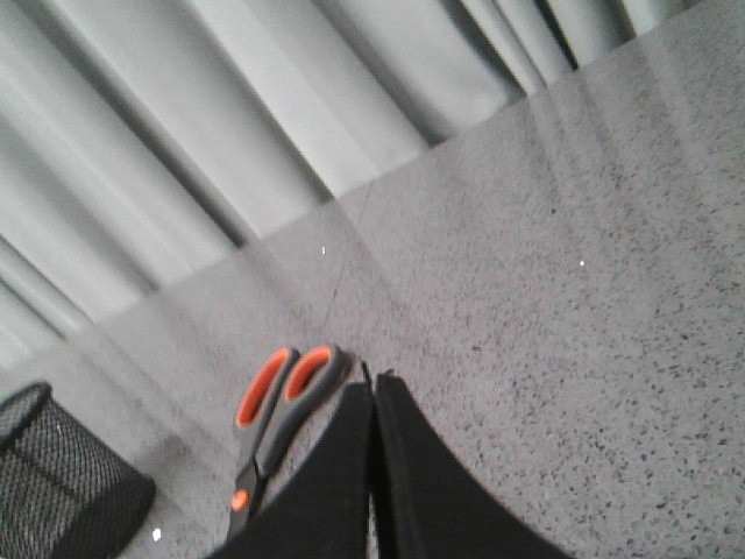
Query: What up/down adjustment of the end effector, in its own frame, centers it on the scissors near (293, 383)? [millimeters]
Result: 124 mm down.
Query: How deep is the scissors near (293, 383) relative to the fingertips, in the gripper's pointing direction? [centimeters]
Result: Approximately 21.3 cm.
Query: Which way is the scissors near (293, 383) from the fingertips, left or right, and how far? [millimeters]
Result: 50 mm to the left.
